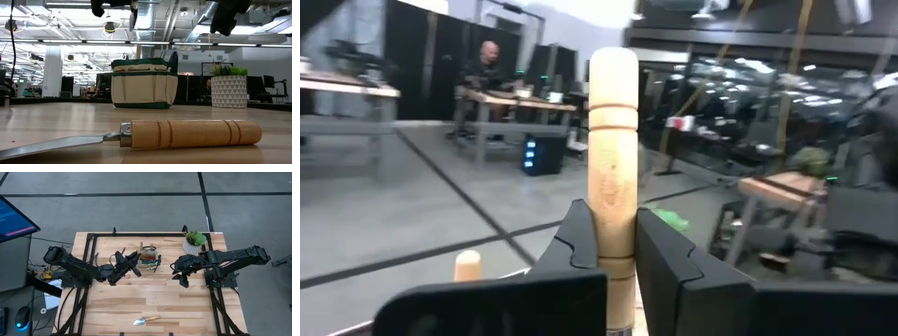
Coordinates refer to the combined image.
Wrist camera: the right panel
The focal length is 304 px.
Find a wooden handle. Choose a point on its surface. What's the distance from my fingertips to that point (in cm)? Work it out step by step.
Where the fingertips would meet: pixel (629, 223), depth ≈ 11.0 cm
Wooden handle: pixel (613, 140), depth ≈ 9.5 cm
Ahead = object depth - fingertip depth = 9.5 - 11.0 = -1.5 cm
Right of the fingertips ≈ -0.6 cm
Down from the fingertips ≈ -2.9 cm
Distance = √(ahead² + right² + down²) = √((-1.5)² + (-0.6)² + (-2.9)²) = 3.3 cm
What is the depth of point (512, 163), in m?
3.83
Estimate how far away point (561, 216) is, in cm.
276.2
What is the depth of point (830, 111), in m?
4.03
